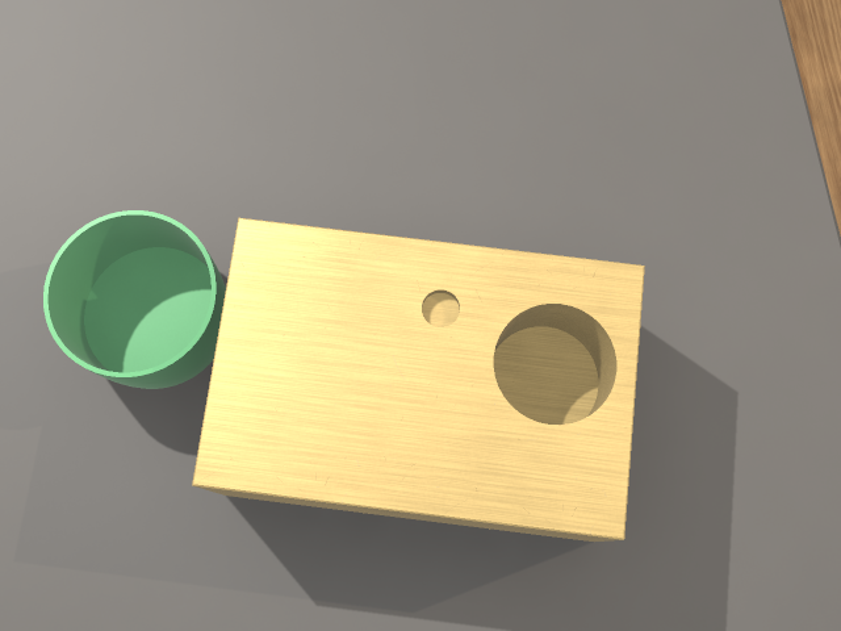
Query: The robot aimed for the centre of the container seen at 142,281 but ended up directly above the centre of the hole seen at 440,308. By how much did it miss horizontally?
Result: 0.106m.
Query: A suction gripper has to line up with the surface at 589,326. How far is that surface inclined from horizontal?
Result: 90°.
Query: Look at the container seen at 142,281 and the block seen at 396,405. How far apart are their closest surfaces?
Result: 0.007m.
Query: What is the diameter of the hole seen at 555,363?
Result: 0.039m.
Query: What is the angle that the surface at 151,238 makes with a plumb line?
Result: 4°.
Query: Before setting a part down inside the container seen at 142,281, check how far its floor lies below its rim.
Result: 0.033m.
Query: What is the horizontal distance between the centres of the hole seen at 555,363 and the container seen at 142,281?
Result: 0.145m.
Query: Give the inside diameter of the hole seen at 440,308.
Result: 0.012m.
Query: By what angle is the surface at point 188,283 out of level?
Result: 0°.
